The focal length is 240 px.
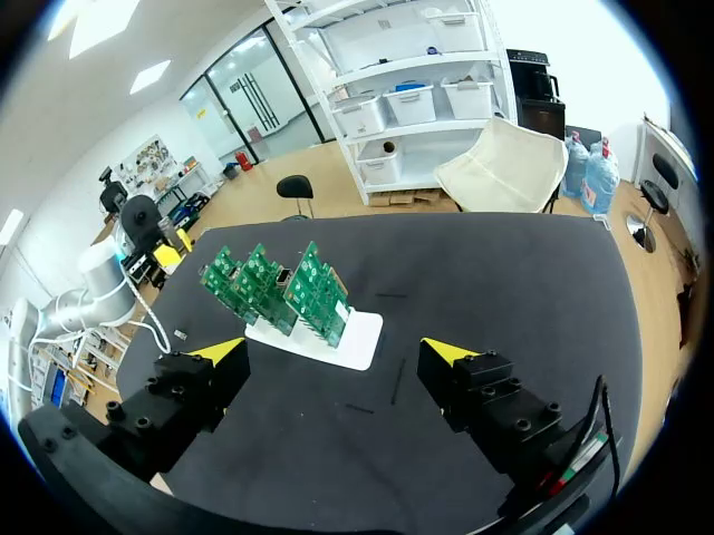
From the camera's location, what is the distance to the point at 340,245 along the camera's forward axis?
0.437 meters

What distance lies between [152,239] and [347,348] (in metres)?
0.332

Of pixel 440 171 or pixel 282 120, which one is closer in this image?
pixel 440 171

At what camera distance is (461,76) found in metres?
1.110

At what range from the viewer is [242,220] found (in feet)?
8.257

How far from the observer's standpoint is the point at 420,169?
1.564 meters

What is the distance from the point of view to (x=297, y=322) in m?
0.347

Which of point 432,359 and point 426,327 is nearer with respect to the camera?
point 432,359

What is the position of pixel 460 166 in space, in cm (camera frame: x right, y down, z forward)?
(58.7, -46.3, 99.7)

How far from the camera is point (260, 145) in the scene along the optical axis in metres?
3.734

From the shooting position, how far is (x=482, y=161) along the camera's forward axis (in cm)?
95.5

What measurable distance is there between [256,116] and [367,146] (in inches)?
109.04

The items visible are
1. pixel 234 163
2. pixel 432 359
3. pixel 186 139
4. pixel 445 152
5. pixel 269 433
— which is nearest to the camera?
pixel 432 359

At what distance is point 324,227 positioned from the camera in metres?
0.497

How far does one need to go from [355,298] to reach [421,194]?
1443mm

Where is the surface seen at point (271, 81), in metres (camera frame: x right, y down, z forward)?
(-1.054, -2.684, 2.683)

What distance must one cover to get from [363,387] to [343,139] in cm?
151.6
